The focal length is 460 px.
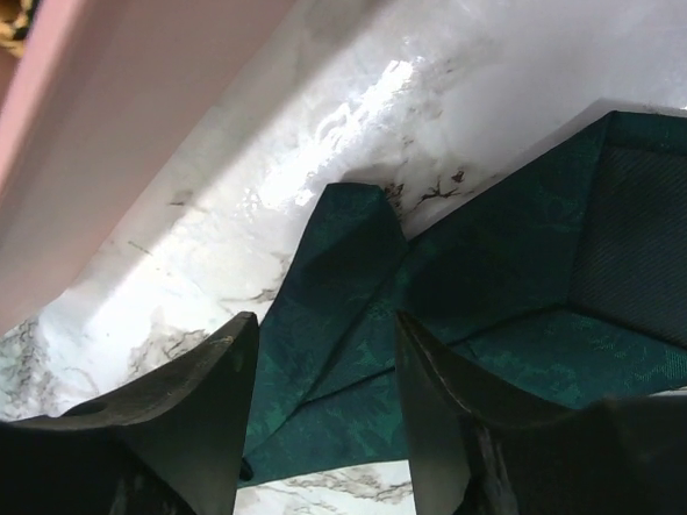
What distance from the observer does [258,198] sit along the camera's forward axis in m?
0.16

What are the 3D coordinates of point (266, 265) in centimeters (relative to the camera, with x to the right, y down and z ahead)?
(-3.0, 0.3, 17.7)

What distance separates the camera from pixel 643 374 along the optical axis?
0.13 meters

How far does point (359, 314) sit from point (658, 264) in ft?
0.30

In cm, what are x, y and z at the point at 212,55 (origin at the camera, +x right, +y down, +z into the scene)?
(-3.1, -4.8, 10.8)

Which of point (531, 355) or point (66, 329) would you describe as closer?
point (531, 355)

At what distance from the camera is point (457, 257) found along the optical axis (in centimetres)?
13.9

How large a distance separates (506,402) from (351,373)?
0.11m

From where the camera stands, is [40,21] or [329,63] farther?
[329,63]

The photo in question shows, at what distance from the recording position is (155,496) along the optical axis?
0.216 feet

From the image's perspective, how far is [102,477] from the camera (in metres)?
0.05

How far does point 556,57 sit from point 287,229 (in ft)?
0.32

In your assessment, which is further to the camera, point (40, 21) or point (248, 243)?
point (248, 243)

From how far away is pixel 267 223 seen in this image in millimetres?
167

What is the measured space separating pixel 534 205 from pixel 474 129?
0.03m

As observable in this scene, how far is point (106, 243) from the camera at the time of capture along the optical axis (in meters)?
0.21

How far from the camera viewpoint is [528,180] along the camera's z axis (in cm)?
12.1
